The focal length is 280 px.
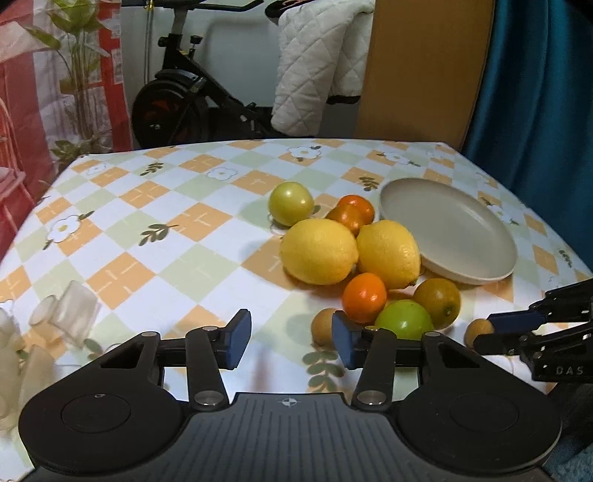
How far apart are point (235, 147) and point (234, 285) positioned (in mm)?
312

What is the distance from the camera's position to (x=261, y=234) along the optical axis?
0.293 meters

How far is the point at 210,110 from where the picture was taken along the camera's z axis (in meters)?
1.112

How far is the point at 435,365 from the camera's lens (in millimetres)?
70

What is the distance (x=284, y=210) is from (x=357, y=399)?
0.234 meters

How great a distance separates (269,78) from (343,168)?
3.483 ft

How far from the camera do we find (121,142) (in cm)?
90.2

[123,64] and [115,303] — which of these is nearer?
[115,303]

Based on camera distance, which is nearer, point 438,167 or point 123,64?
point 438,167

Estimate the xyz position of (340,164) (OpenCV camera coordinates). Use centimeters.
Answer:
(8.4, -14.4, 44.1)

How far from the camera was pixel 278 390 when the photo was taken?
0.568 ft

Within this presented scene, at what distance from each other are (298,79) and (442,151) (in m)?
0.481

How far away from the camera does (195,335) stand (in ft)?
0.317

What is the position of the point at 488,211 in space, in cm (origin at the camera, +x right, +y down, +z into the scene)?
(29.1, -5.7, 32.7)

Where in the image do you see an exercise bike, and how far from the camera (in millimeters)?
(178,96), 1021 millimeters

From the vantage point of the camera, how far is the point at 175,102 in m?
1.042

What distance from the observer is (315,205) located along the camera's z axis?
13.45 inches

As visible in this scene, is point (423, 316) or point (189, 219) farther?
point (189, 219)
